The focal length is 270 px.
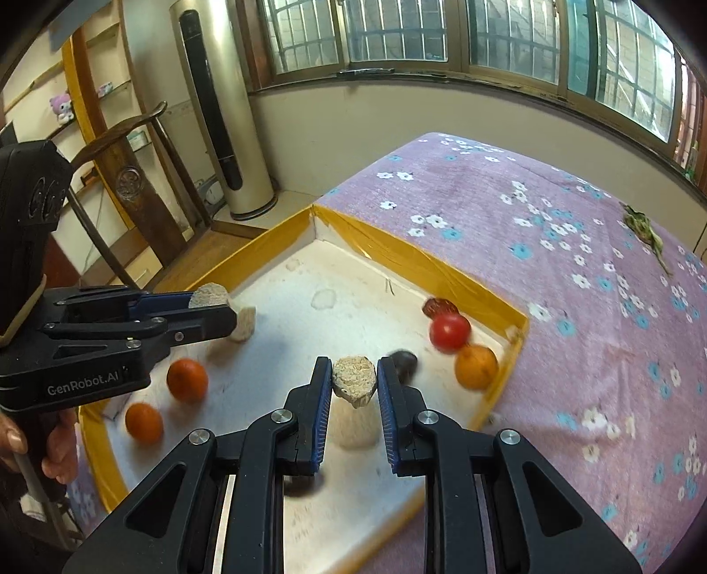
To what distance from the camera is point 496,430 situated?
151 mm

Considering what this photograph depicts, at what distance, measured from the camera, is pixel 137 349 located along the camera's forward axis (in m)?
0.077

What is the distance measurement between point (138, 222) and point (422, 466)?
91.0 centimetres

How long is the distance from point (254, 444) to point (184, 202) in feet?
6.685

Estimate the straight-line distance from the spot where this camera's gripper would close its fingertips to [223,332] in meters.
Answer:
0.075

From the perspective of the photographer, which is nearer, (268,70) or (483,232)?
(483,232)

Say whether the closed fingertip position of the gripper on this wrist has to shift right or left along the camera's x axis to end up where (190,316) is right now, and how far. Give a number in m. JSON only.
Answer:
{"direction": "left", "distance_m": 0.084}

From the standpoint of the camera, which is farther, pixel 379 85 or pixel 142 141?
pixel 142 141

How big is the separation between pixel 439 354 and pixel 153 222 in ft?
2.860

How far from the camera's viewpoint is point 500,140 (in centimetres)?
90.2

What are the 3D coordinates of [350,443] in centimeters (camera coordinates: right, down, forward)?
(0.0, 9.7, 15.8)

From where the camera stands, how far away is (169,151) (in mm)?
638

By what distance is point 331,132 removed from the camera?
4.510 feet

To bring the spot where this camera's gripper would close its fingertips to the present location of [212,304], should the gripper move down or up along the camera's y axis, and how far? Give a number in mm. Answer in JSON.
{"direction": "up", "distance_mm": 30}

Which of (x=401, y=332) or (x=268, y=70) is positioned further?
(x=268, y=70)

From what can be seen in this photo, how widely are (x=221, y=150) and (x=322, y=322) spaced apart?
5.567 feet

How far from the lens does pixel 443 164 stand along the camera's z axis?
405mm

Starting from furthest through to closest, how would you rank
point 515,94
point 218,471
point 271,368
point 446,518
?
point 515,94 > point 271,368 > point 218,471 > point 446,518

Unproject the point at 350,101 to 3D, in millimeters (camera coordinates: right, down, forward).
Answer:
(-5, -1015, 1170)

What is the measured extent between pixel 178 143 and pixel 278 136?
0.730 m

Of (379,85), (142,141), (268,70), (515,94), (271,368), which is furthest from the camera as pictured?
(268,70)

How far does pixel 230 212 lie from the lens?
1888mm

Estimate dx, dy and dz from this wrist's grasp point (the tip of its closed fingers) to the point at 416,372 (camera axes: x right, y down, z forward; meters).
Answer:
(0.047, 0.021, 0.061)

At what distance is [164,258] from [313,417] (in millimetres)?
907

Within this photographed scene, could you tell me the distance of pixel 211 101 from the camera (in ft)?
3.741

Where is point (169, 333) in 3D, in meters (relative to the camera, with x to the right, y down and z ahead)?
(-0.085, 0.018, 0.106)

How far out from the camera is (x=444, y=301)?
21.0 cm
